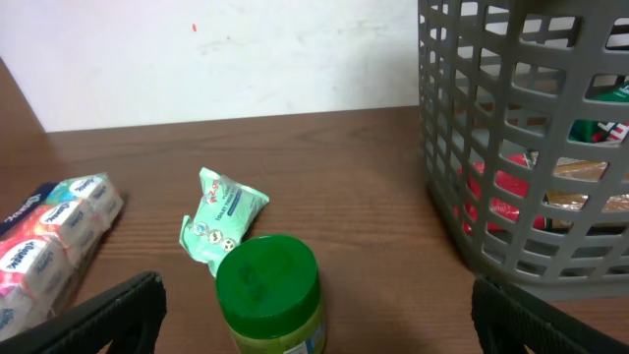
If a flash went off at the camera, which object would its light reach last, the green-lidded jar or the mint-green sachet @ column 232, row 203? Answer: the mint-green sachet
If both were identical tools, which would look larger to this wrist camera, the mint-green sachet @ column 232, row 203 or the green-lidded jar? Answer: the green-lidded jar
